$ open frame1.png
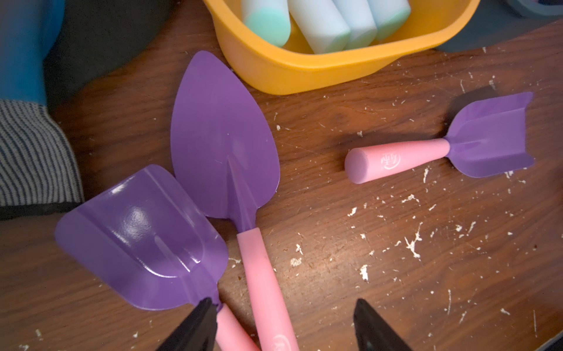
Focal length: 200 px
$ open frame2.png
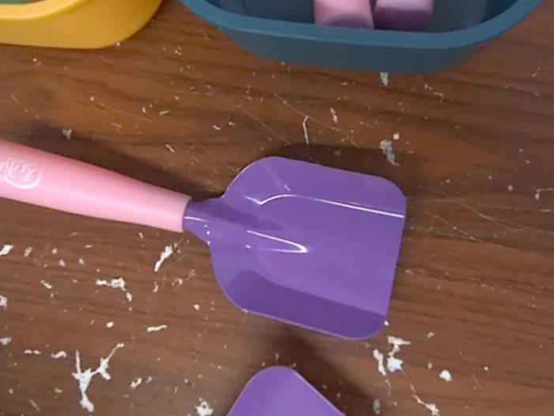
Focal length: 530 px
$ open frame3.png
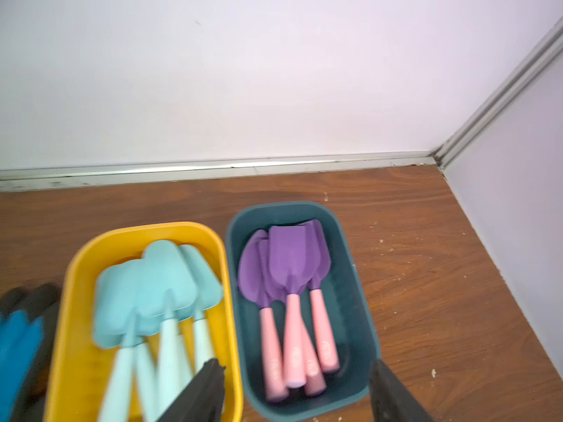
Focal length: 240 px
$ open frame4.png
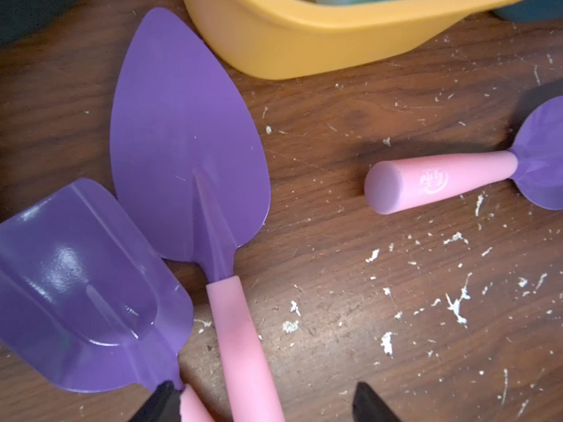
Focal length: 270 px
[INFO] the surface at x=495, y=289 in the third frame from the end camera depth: 252 mm
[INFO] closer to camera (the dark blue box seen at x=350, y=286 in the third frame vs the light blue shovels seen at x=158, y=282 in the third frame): the light blue shovels
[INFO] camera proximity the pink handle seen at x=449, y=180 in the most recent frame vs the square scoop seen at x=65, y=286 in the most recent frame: the square scoop
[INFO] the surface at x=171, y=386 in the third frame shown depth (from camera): 229 mm
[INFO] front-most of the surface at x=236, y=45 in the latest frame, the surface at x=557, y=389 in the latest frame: the surface at x=236, y=45 in the latest frame
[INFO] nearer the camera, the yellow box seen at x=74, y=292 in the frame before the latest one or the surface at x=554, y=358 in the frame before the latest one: the yellow box seen at x=74, y=292 in the frame before the latest one
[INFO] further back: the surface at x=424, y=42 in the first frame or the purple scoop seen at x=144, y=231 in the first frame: the purple scoop seen at x=144, y=231 in the first frame
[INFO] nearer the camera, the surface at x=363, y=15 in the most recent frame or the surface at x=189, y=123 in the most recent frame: the surface at x=363, y=15 in the most recent frame
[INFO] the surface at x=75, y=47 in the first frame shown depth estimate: 109 mm
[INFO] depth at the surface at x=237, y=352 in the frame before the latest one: 246 mm
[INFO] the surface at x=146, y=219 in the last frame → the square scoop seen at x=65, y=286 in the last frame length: 41 mm
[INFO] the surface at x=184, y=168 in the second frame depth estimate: 276 mm
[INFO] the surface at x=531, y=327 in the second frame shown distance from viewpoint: 249 mm
